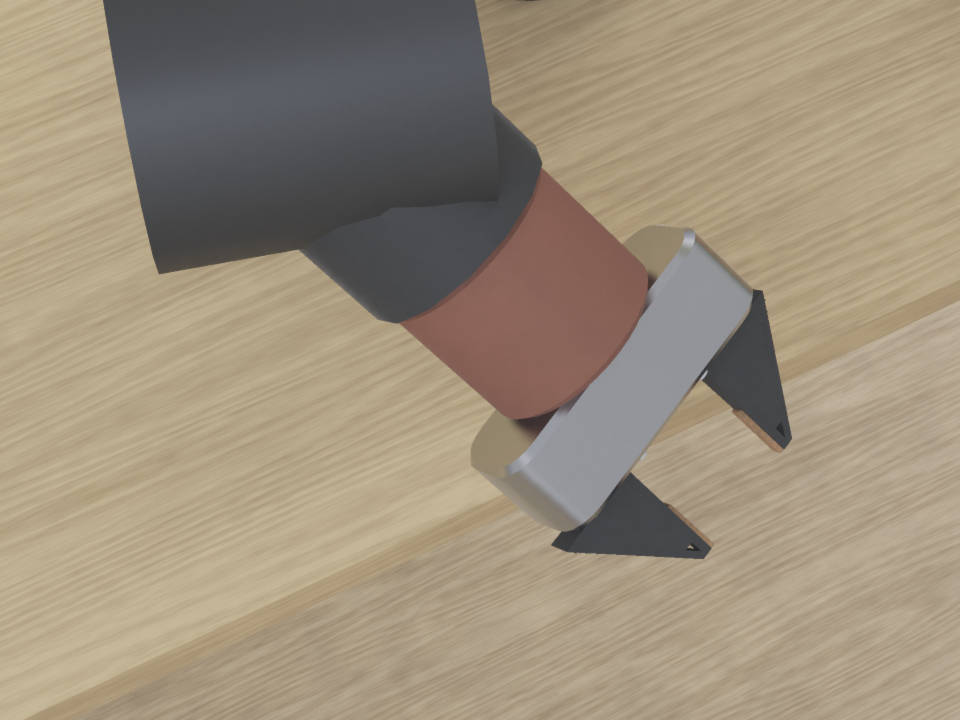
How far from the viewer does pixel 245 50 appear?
639 millimetres

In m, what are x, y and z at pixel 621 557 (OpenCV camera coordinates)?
(0.116, 0.161, 1.817)

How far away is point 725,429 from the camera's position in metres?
1.866

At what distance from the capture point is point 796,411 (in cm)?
187.3

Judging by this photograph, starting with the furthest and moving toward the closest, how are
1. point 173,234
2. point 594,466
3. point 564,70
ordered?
point 564,70 > point 594,466 > point 173,234

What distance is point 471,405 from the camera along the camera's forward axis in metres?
0.897

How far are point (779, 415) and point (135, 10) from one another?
0.873ft

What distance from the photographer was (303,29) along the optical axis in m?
0.641

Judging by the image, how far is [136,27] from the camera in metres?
0.641

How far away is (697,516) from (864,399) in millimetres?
180

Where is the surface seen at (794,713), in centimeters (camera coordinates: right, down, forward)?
(25.0, 28.1, 176.5)

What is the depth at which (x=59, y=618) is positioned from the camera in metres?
0.858

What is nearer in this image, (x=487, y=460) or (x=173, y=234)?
(x=173, y=234)

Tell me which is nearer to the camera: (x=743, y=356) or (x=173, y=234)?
(x=173, y=234)

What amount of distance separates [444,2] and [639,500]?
19.2 centimetres

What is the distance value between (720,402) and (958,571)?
0.960 meters

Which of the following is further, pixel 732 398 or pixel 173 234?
pixel 732 398

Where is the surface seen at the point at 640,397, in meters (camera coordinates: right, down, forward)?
(0.052, 0.012, 0.722)

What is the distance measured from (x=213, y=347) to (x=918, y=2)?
346 millimetres

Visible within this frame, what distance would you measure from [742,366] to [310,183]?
0.182 meters

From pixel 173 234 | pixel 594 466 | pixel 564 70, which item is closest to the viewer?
pixel 173 234

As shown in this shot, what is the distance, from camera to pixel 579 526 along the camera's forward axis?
2.374 ft

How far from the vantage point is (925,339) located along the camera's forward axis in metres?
1.902
